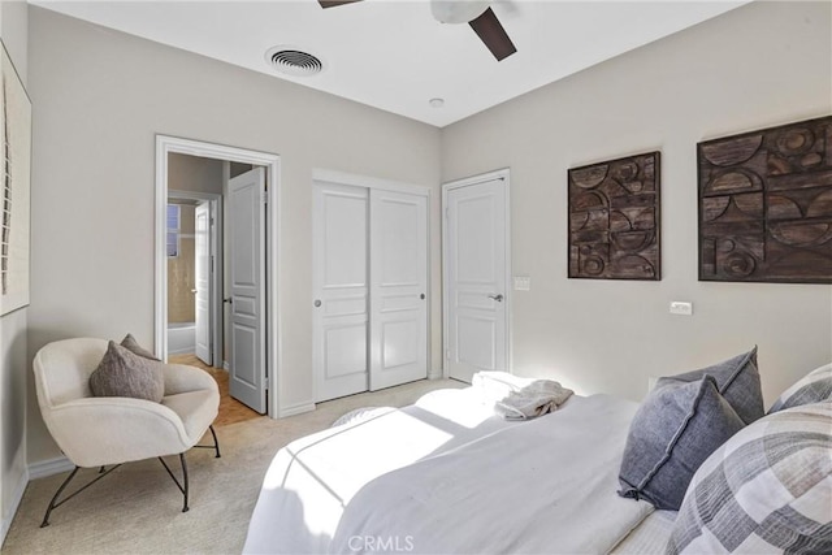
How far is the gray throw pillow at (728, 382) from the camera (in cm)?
130.9
